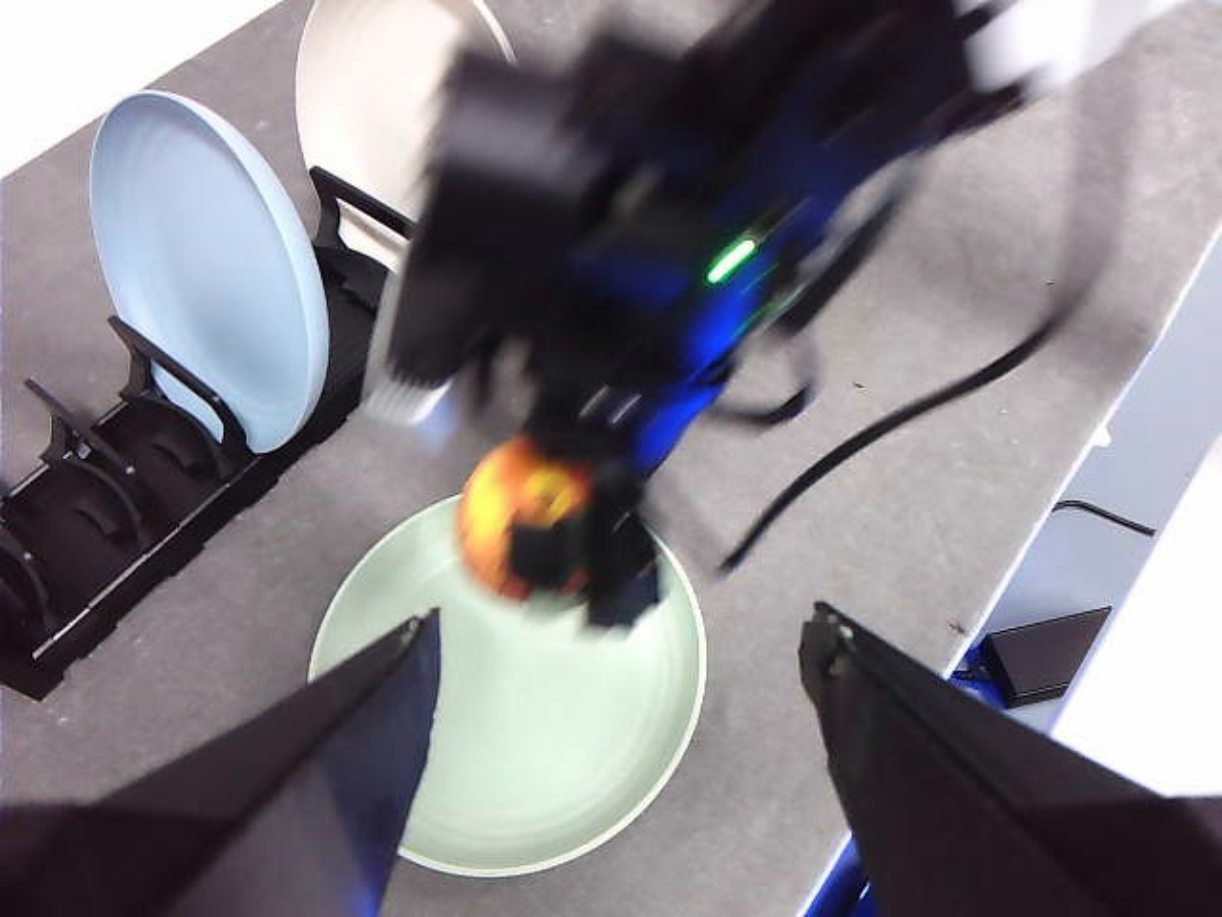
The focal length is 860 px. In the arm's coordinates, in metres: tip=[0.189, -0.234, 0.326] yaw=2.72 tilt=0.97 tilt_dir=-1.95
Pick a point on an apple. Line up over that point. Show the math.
Apple: pixel (493, 516)
Spot straight below the gripper: below the picture
Offset right in the picture: about -0.055 m
Offset up in the picture: about 0.103 m
Picture right, in the arm's axes = (cos(yaw), sin(yaw)) = (cos(2.72), sin(2.72)) = (-0.912, 0.409)
Picture up, in the arm's axes = (-sin(yaw), cos(yaw)) = (-0.409, -0.912)
Move = offset right * picture right + offset up * picture up = -0.055 * (-0.912, 0.409) + 0.103 * (-0.409, -0.912) = (0.008, -0.116) m
Target = tip + move = (0.189, -0.234) + (0.008, -0.116) = (0.197, -0.350) m
Distance to move = sqrt(0.008^2 + (-0.116)^2) = 0.116 m
Lined up before the move (within 0.02 m)? 0.116 >= 0.02, so no
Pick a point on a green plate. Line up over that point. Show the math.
Green plate: pixel (518, 747)
Spot straight below the gripper: below the picture
Offset right in the picture: about -0.076 m
Offset up in the picture: about 0.079 m
Picture right, in the arm's axes = (cos(yaw), sin(yaw)) = (cos(2.72), sin(2.72)) = (-0.912, 0.409)
Picture up, in the arm's axes = (-sin(yaw), cos(yaw)) = (-0.409, -0.912)
Move = offset right * picture right + offset up * picture up = -0.076 * (-0.912, 0.409) + 0.079 * (-0.409, -0.912) = (0.037, -0.103) m
Target = tip + move = (0.189, -0.234) + (0.037, -0.103) = (0.226, -0.337) m
Distance to move = sqrt(0.037^2 + (-0.103)^2) = 0.109 m
Lined up before the move (within 0.02 m)? 0.109 >= 0.02, so no
